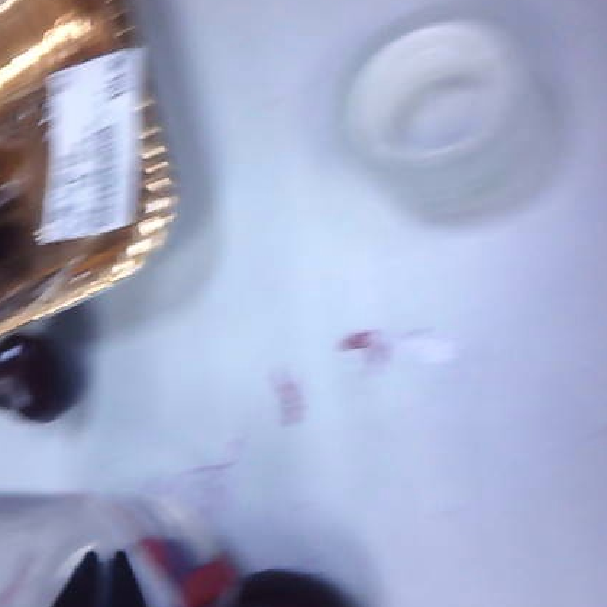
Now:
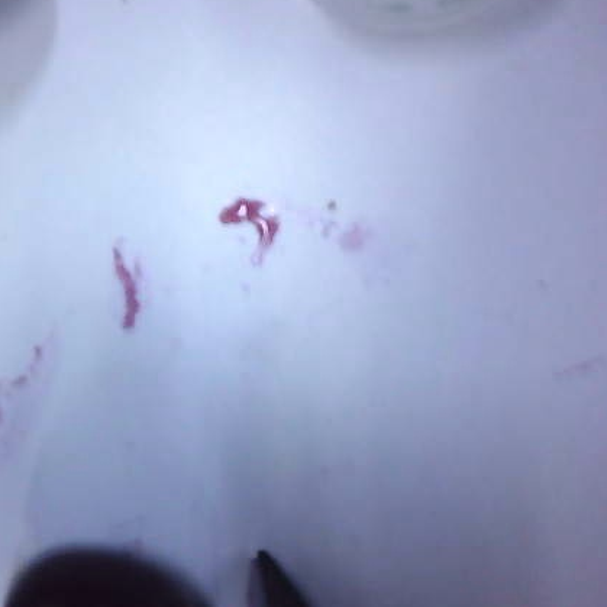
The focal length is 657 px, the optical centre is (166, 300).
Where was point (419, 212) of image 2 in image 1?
[479, 328]
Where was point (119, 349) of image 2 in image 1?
[285, 439]
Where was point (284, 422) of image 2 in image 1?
[404, 481]
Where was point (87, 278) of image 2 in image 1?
[260, 392]
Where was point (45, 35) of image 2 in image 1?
[220, 240]
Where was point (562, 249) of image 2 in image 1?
[585, 344]
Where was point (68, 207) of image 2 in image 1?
[243, 347]
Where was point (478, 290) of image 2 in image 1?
[529, 378]
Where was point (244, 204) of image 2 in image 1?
[358, 334]
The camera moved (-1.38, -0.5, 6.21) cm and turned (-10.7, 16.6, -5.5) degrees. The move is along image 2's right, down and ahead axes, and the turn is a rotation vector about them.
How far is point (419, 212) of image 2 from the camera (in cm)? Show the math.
Match in image 1: (479, 328)
Lens distortion: small
Corrected for the turn = (479, 328) rotated by (10.7, -16.6, 5.5) degrees = (271, 226)
Shift in x = 271 − 419 = -148 px
Pixels from centre = 271 − 166 = 105 px
Depth = (focal length × move right − pixels from centre × move ahead) ÷ shift = (657 × (-1.38) − 105 × 6.21) ÷ (-148) = (-906.66 − 652.05) ÷ (-148) = -1558.71 ÷ (-148) = 10.5 cm
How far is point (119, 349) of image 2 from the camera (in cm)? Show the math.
Match in image 1: (285, 439)
Lens distortion: small
Corrected for the turn = (285, 439) rotated by (10.7, -16.6, 5.5) degrees = (85, 314)
Shift in y = 314 − 349 = -35 px
Pixels from centre = 314 − 300 = 14 px
Depth = (focal length × move down − pixels from centre × move ahead) ÷ shift = (657 × (-0.5) − 14 × 6.21) ÷ (-35) = (-328.5 − 86.94) ÷ (-35) = -415.44 ÷ (-35) = 11.9 cm
